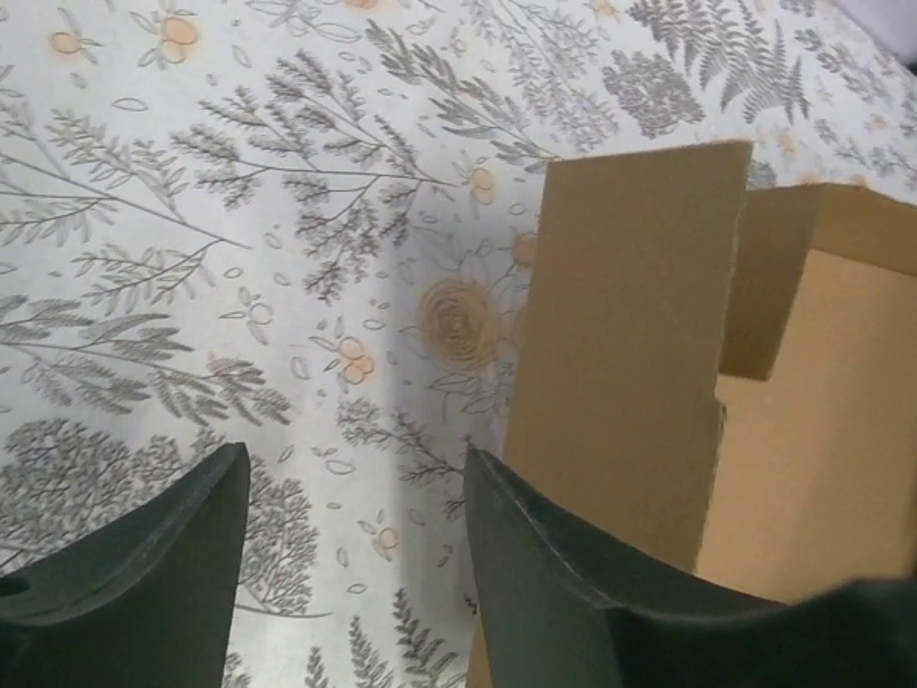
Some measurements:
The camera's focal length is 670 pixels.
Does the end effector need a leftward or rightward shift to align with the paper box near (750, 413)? Right
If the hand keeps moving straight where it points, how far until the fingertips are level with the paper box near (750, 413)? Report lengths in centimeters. 9.1 centimeters
